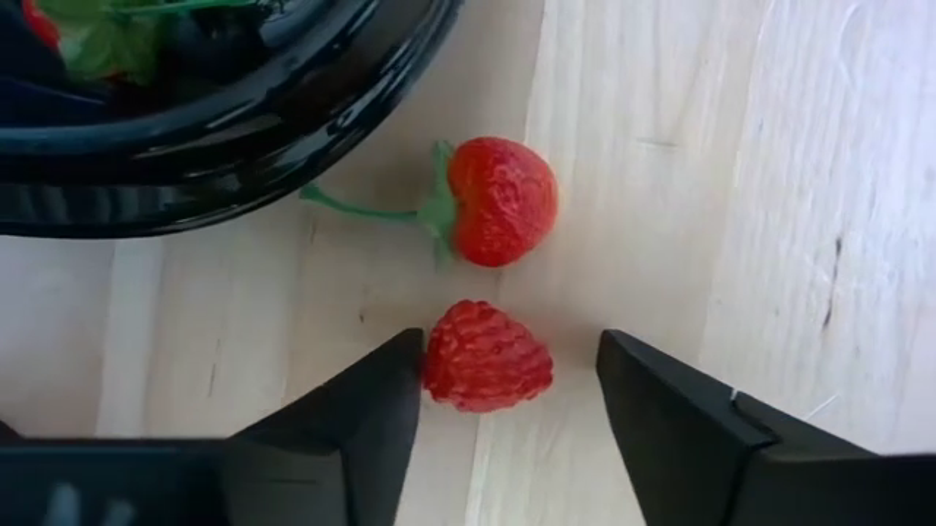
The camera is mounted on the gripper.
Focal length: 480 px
(1) For my lab report, what is the width of the red berry at (502, 180), in centimeters? Digits only.
Solution: 2.1
(2) Width of the red raspberry at (489, 363) please. Give it in centimeters. Digits only.
Solution: 2.4
(3) Estimate the distance between the camera and the red raspberry at (489, 363). Give it in centimeters. Digits only.
Solution: 9.2
